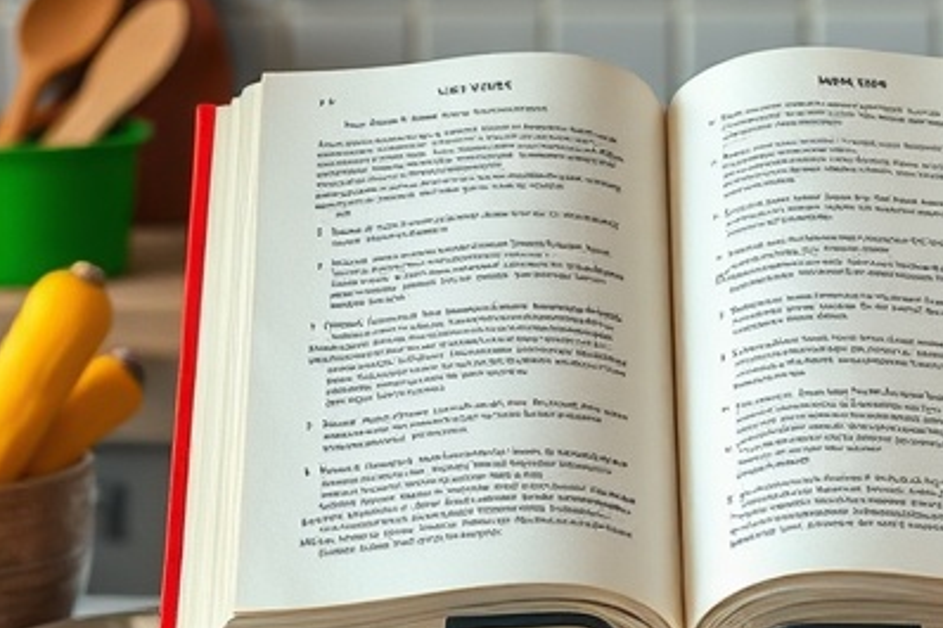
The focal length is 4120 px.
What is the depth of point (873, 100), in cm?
160.5
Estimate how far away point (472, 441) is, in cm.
154.9
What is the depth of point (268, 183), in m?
1.60
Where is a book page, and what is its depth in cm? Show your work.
Position in the image: (456, 335)
Edge pixels: (441, 607), (460, 58)
Apparent span = √((460 - 441)² + (607 - 58)²) = 549 px
Real span ≈ 21.0 cm
Distance from the camera = focal length · real span / apparent span = 4120 · 21.0 / 549 = 157.6 cm
